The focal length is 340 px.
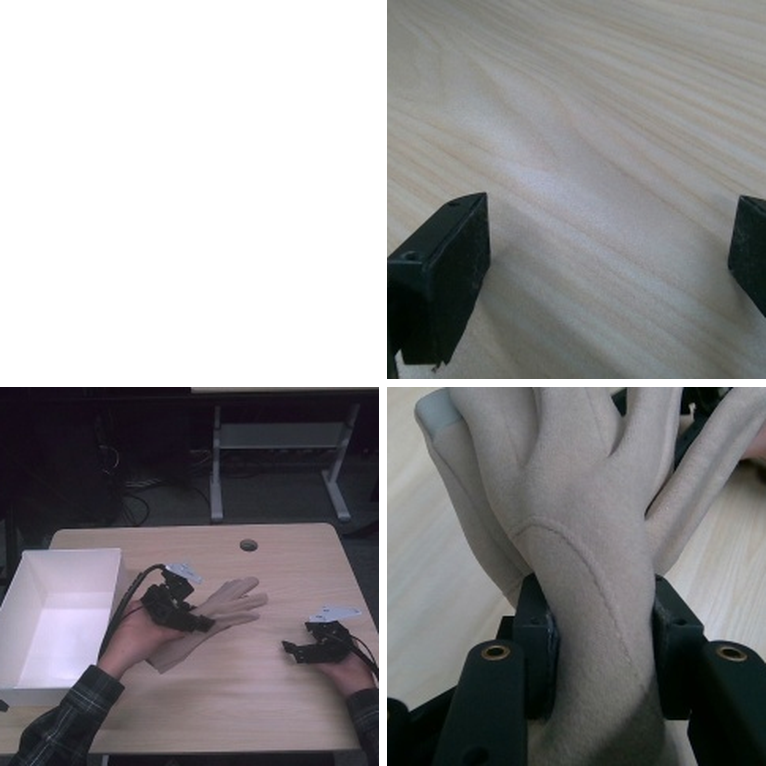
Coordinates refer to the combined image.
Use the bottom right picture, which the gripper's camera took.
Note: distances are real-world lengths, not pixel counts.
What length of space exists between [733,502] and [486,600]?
25.0cm

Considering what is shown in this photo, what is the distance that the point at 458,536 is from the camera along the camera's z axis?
0.849ft

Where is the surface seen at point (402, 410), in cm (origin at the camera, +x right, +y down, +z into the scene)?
(-15.3, -14.6, 29.2)

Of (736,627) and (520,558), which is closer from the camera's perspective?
(520,558)

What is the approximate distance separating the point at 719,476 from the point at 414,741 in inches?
5.29

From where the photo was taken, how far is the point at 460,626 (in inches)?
9.19

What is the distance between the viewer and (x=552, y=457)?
0.313 ft

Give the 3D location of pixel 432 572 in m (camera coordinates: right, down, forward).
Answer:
(-0.105, -0.003, 0.243)

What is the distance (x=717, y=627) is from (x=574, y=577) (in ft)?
0.748

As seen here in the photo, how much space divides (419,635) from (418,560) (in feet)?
0.185

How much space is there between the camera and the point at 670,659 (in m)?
0.079

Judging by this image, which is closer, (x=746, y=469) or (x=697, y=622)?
(x=697, y=622)

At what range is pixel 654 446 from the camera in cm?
11.5

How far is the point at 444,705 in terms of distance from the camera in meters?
0.069

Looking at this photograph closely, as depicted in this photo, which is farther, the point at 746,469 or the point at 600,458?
the point at 746,469

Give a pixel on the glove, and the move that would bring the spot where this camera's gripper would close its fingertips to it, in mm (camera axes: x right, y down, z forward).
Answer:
(575, 506), offset (-5, -26, -23)

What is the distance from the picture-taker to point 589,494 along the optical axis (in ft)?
0.301

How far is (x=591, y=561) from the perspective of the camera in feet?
0.281
